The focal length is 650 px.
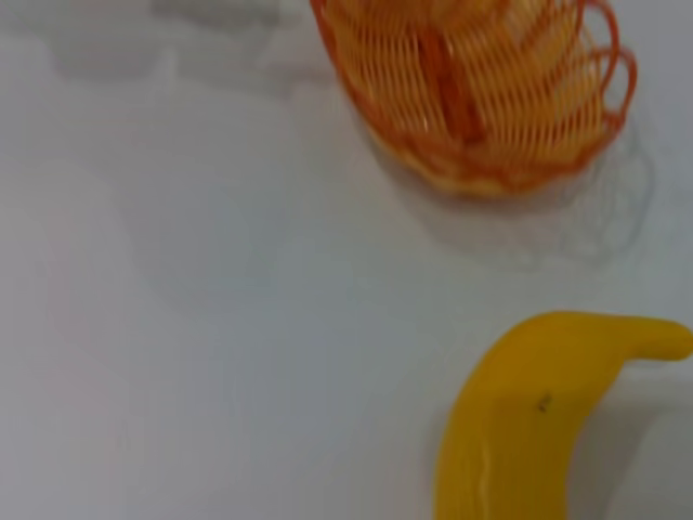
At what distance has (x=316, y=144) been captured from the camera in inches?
11.82

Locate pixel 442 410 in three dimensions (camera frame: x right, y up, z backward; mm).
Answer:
(32, -53, -236)

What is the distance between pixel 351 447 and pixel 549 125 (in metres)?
0.16

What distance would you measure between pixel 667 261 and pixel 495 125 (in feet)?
0.31

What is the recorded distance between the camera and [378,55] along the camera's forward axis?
31.9cm

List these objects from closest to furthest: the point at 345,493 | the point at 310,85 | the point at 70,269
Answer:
the point at 345,493 → the point at 70,269 → the point at 310,85

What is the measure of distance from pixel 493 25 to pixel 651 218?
0.408ft

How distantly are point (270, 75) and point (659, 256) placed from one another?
0.20 meters

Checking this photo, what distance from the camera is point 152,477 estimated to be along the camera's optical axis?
22.4 cm

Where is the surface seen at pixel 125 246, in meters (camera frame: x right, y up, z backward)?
(-0.094, 0.006, -0.272)

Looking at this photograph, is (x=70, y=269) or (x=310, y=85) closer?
(x=70, y=269)

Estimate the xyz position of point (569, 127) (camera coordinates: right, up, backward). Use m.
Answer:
(0.091, 0.057, -0.278)

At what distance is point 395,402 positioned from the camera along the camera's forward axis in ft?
0.78

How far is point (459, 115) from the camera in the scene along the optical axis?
1.000 ft

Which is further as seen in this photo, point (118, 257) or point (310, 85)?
point (310, 85)

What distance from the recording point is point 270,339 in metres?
0.25

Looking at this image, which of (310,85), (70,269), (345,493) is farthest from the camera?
(310,85)

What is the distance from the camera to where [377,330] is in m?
0.25

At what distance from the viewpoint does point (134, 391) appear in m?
0.24

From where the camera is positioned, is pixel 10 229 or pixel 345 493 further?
pixel 10 229

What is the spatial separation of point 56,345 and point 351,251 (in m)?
0.12

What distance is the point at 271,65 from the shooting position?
12.86 inches
